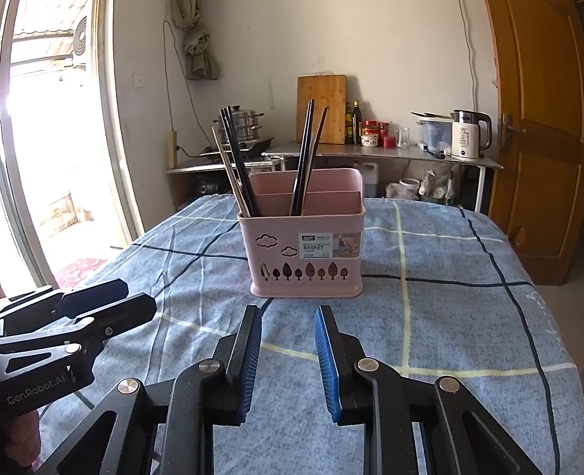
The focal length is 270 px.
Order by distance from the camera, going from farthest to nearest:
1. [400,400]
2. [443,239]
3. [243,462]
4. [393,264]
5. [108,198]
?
[108,198] → [443,239] → [393,264] → [243,462] → [400,400]

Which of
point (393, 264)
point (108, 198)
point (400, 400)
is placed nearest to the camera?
point (400, 400)

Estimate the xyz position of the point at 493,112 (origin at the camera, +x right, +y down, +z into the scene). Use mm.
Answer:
(1229, -773, 1176)

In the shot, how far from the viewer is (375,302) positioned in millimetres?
307

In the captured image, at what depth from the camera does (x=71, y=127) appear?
6.950 ft

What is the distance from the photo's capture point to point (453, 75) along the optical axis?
117.3 centimetres

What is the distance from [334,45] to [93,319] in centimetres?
175.4

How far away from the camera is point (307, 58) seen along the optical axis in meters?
1.41

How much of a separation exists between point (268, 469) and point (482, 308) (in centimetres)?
29.2

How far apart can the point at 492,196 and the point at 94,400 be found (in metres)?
1.60

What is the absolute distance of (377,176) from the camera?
1.48 m

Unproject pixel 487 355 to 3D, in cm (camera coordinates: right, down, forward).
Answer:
(20.1, 11.7, 20.2)

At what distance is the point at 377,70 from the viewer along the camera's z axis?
132.3 cm

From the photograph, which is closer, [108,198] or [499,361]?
[499,361]

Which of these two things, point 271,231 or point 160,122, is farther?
point 160,122

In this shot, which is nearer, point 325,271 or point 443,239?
point 325,271

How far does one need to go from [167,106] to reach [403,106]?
4.597 feet

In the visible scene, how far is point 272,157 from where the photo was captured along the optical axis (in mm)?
1301

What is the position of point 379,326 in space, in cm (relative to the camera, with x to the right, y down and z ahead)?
(9.5, 9.5, 26.9)

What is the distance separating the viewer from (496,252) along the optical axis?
368mm

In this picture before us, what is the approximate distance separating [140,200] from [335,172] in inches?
52.61

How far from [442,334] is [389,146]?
53.39 inches

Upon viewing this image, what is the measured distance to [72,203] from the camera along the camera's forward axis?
9.747 feet
